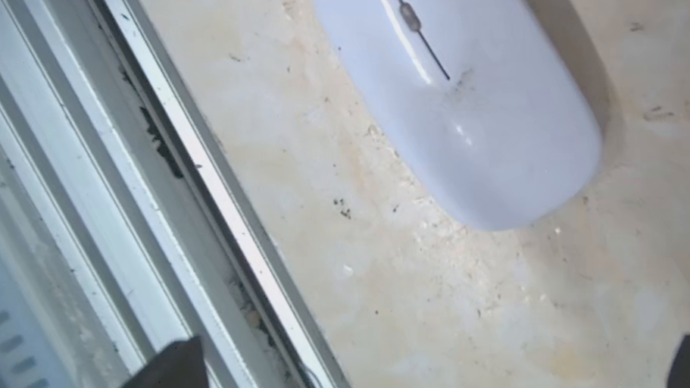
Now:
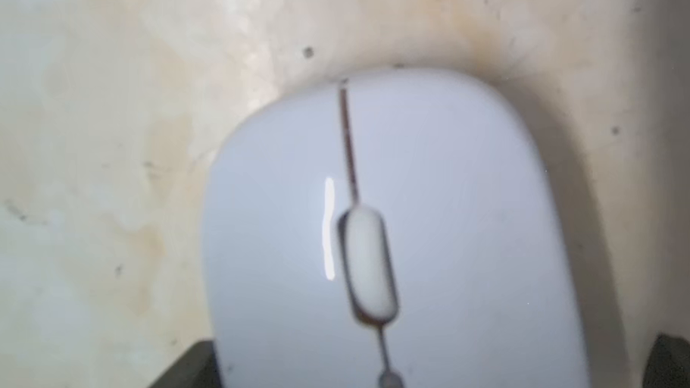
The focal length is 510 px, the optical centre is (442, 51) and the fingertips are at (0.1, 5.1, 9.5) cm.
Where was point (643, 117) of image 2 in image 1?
out of view
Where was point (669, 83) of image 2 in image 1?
out of view
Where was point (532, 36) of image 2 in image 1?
out of view
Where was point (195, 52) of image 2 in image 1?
out of view
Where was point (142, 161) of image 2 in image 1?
[281, 3]
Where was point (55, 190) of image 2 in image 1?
[248, 38]
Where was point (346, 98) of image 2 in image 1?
out of view
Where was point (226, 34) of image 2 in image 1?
out of view
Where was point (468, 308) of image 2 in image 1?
out of view
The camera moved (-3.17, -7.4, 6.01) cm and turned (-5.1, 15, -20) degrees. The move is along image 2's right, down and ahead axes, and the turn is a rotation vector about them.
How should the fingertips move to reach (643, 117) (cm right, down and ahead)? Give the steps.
In image 1: out of view, so can't triangulate
Depth: about 8.6 cm
Right of the camera = (x - centre x) * depth / focal length = (643 - 442) * 8.6 / 510 = 3.4 cm
Down from the camera = (y - centre y) * depth / focal length = (117 - 51) * 8.6 / 510 = 1.1 cm
Offset = (right, down, depth) - fingertips = (3.4, 1.1, 8.6) - (0.1, 5.1, 9.5) = (3.3, -4.0, -0.9) cm
Between the fingers? no
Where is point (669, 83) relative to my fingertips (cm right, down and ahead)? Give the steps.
In image 1: out of view, so can't triangulate
Depth: about 8.5 cm
Right of the camera = (x - centre x) * depth / focal length = (669 - 442) * 8.5 / 510 = 3.8 cm
Down from the camera = (y - centre y) * depth / focal length = (83 - 51) * 8.5 / 510 = 0.5 cm
Offset = (right, down, depth) - fingertips = (3.8, 0.5, 8.5) - (0.1, 5.1, 9.5) = (3.7, -4.6, -1.0) cm
Between the fingers? no
